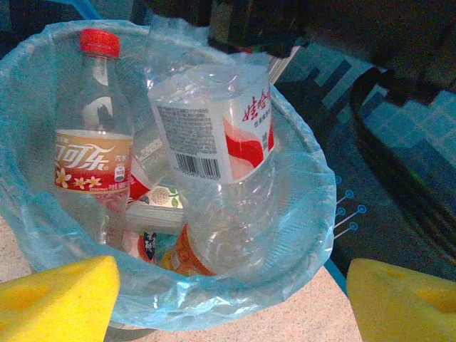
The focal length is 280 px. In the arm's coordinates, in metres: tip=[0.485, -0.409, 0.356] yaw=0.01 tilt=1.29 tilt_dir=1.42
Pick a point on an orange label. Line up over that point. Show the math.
Orange label: pixel (92, 164)
Where the gripper would land: (169, 322)
Gap right in the picture ~ -0.068 m
Gap up in the picture ~ 0.113 m
Picture right, in the arm's axes = (cos(yaw), sin(yaw)) = (cos(0.01), sin(0.01)) = (1.000, 0.010)
Picture up, in the arm's axes = (-sin(yaw), cos(yaw)) = (-0.010, 1.000)
Move = gap right * picture right + gap up * picture up = -0.068 * (1.000, 0.010) + 0.113 * (-0.010, 1.000) = (-0.069, 0.112) m
Target = tip + move = (0.485, -0.409) + (-0.069, 0.112) = (0.416, -0.297) m
Length of the move = sqrt((-0.069)**2 + 0.112**2) = 0.132 m
Lined up to begin with (within 0.02 m)? 0.132 >= 0.02, so no
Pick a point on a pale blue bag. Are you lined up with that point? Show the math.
Pale blue bag: pixel (40, 70)
Where the gripper would land: (169, 322)
Gap right in the picture ~ -0.124 m
Gap up in the picture ~ 0.150 m
Picture right, in the arm's axes = (cos(yaw), sin(yaw)) = (cos(0.01), sin(0.01)) = (1.000, 0.010)
Picture up, in the arm's axes = (-sin(yaw), cos(yaw)) = (-0.010, 1.000)
Move = gap right * picture right + gap up * picture up = -0.124 * (1.000, 0.010) + 0.150 * (-0.010, 1.000) = (-0.126, 0.149) m
Target = tip + move = (0.485, -0.409) + (-0.126, 0.149) = (0.359, -0.260) m
Length of the move = sqrt((-0.126)**2 + 0.149**2) = 0.195 m
Lined up (within 0.02 m)? 0.195 >= 0.02, so no
